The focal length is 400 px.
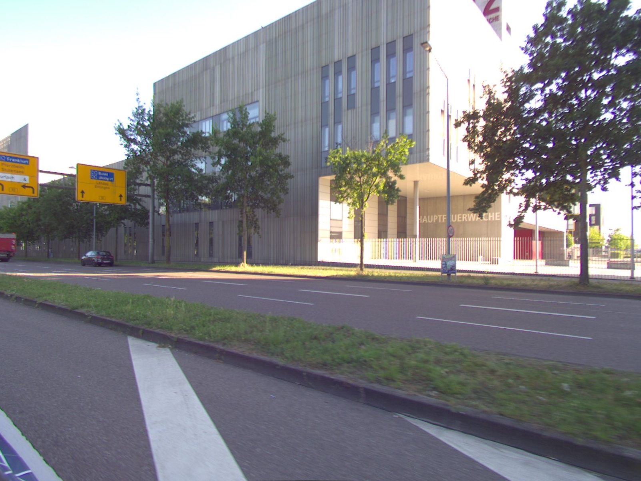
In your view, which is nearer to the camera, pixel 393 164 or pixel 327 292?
pixel 327 292

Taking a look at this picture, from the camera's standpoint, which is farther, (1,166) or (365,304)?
(1,166)

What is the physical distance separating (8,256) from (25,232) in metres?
13.0

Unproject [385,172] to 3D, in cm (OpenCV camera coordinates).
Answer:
(327, -333, 2032)

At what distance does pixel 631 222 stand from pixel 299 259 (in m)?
22.0

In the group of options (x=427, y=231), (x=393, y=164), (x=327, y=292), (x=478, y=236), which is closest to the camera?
(x=327, y=292)

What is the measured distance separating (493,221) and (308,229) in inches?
808

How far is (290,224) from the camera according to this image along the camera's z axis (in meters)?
34.8

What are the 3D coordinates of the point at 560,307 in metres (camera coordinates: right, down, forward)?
(6.69, 1.80, 11.40)

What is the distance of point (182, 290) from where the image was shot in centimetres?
1475

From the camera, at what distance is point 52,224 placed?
51197mm

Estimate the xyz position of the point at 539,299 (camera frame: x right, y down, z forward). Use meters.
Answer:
(7.30, 1.90, 13.59)

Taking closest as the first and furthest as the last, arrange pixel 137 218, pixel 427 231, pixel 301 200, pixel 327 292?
pixel 327 292, pixel 301 200, pixel 137 218, pixel 427 231

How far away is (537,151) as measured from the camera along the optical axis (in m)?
15.7

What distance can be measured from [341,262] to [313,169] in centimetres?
827

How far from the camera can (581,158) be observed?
15732 mm

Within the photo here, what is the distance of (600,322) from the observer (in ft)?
28.5

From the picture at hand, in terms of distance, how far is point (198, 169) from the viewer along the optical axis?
35.0 meters

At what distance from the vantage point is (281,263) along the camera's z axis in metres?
35.2

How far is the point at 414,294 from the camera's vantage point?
14.9 metres

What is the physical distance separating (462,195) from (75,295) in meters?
40.2

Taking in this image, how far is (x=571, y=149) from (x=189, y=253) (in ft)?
123

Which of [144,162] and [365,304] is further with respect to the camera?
[144,162]
